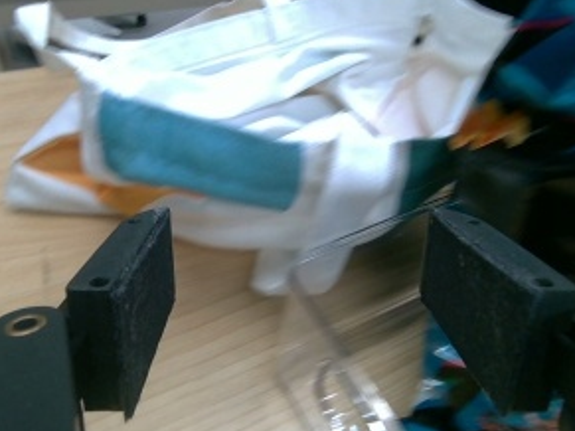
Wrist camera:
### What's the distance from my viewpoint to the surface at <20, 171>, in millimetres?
Around 258 millimetres.

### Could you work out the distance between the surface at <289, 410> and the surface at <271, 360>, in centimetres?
I get 2.6 centimetres.

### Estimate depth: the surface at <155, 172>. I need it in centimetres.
That's 18.0 centimetres.

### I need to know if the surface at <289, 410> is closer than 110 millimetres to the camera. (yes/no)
No.

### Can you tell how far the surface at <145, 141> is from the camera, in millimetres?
The depth is 178 millimetres.

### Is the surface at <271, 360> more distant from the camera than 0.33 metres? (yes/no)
No.

